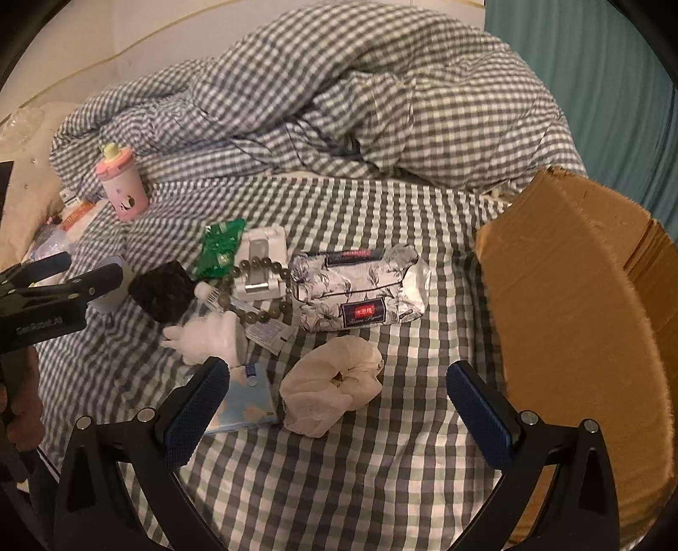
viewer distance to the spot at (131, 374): 198 mm
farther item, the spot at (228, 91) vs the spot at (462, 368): The spot at (228, 91)
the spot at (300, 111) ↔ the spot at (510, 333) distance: 435 mm
